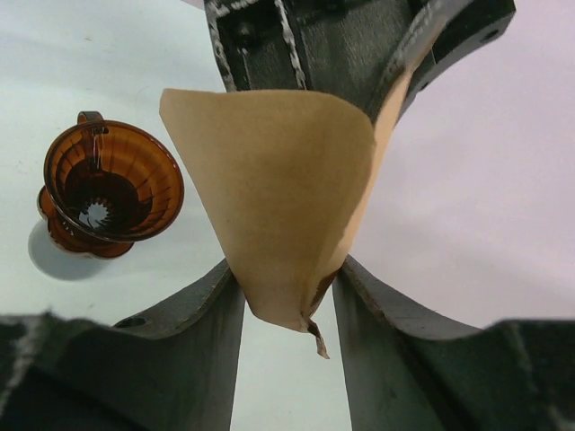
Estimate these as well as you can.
Order the reddish-brown dripper at (x=112, y=184) and the surface at (x=71, y=280) by distance to the camera: which is closest? Return JSON. -> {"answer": "reddish-brown dripper at (x=112, y=184)"}
Estimate depth: the filter at (x=279, y=189). Measure in cm. Return JSON. -> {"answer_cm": 10.0}
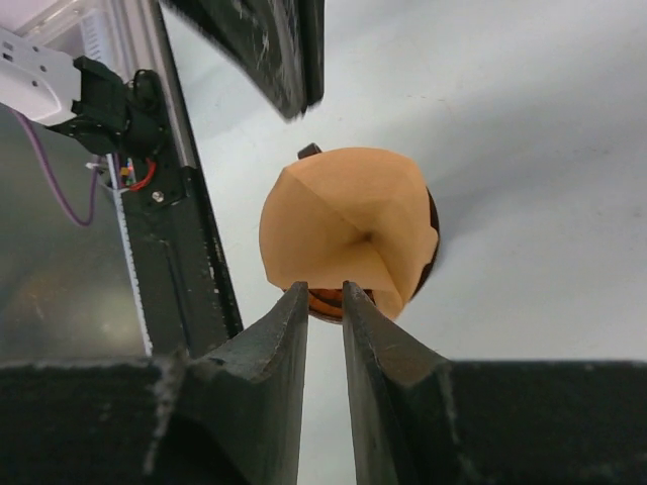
Order the surface at (x=133, y=61) and the surface at (x=464, y=408) by distance to the camera: which is closest? Return JSON. -> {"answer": "surface at (x=464, y=408)"}
Estimate depth: the surface at (x=589, y=187). Measure in cm. Return JSON. -> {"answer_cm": 37.6}
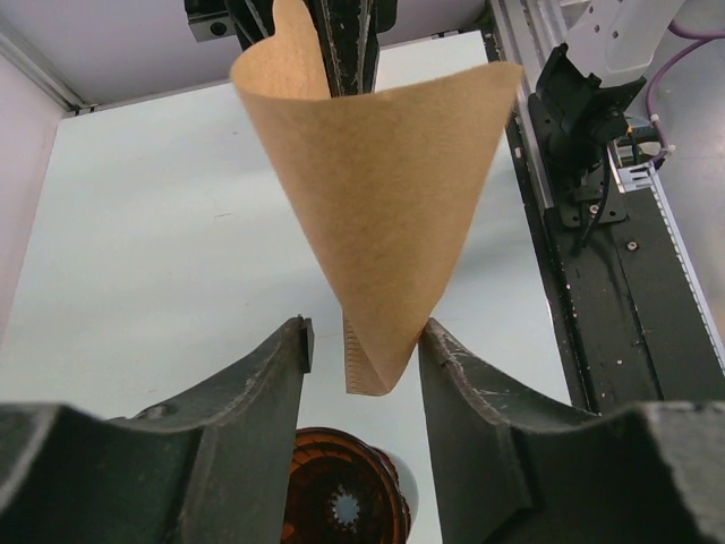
Order the coffee filter at (x=385, y=204) and the surface at (x=164, y=58) by distance to the camera: which is closest? Return JSON. -> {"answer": "coffee filter at (x=385, y=204)"}
Estimate depth: the surface at (x=312, y=68). Measure in cm. Return JSON. -> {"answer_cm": 12.5}
